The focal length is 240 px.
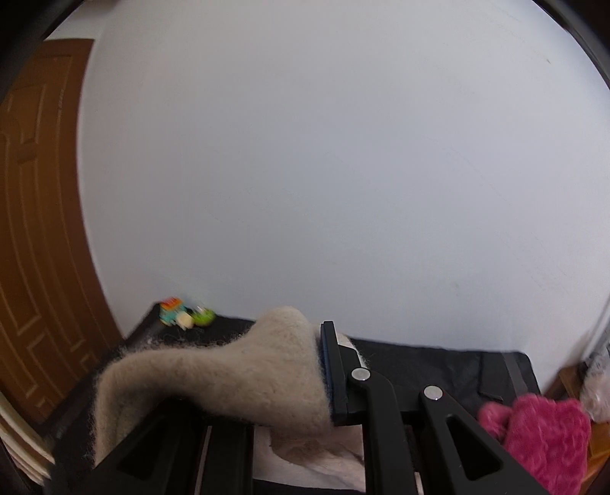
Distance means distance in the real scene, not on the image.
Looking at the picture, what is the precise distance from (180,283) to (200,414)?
26.44 inches

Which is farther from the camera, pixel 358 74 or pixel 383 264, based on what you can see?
pixel 383 264

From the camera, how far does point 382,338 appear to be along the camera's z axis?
62.1 cm

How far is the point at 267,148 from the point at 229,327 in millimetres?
470

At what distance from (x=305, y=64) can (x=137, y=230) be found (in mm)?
647

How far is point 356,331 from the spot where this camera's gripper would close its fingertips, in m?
0.535

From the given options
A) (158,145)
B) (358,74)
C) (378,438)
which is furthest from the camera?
(158,145)

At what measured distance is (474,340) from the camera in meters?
0.569

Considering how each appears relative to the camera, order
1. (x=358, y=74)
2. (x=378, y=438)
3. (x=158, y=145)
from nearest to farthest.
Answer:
(x=378, y=438) < (x=358, y=74) < (x=158, y=145)

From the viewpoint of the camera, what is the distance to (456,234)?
1.605ft

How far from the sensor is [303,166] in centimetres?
47.9

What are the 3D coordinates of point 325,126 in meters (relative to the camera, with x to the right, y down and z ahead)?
(0.039, -0.285, 0.434)

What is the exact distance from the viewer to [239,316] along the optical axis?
65.8cm

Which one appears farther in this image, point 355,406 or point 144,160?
point 144,160

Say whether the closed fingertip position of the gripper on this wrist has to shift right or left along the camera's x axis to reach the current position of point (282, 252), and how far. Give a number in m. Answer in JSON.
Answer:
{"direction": "left", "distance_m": 0.059}

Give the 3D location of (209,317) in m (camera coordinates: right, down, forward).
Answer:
(-0.282, 0.158, 0.632)

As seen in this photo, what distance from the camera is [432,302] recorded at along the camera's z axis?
1.845 ft

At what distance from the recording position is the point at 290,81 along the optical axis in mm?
401

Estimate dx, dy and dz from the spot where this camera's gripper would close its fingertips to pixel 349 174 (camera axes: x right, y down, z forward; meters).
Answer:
(0.089, -0.226, 0.346)

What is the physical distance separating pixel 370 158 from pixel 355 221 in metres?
0.145

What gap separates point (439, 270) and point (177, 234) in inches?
27.34

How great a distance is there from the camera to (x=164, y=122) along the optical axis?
46.8cm

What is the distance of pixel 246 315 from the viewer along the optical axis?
2.148ft

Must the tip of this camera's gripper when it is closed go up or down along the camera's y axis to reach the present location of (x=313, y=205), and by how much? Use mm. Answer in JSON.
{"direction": "up", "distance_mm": 163}

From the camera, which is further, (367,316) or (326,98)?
(367,316)

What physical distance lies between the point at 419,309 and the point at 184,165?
0.718 meters

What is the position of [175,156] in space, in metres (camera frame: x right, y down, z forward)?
(-0.340, -0.277, 0.502)
